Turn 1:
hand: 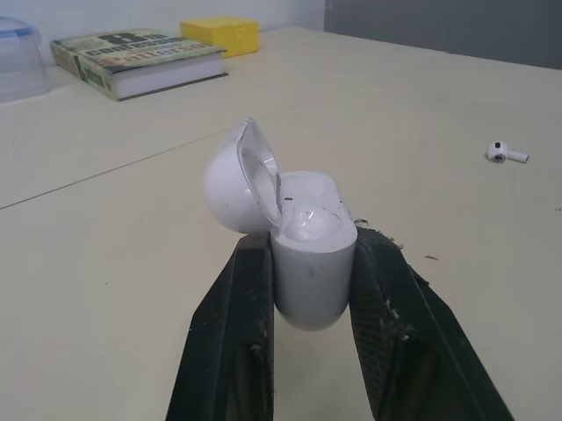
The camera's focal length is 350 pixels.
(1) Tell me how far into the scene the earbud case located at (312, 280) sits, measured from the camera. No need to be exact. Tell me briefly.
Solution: Around 77mm.
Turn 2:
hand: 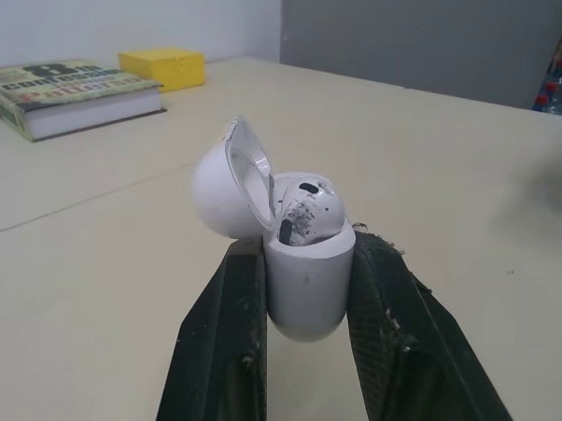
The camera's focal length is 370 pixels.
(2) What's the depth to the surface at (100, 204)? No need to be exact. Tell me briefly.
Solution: The camera is 276mm from the surface at (100, 204).
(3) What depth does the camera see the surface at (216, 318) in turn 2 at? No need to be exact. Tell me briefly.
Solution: The depth is 64mm.
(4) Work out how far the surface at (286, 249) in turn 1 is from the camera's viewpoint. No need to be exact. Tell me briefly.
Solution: It's roughly 75mm from the lens.
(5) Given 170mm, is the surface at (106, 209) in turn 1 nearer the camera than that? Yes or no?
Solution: No.
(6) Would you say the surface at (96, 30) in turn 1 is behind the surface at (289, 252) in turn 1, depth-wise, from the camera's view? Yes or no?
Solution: Yes.
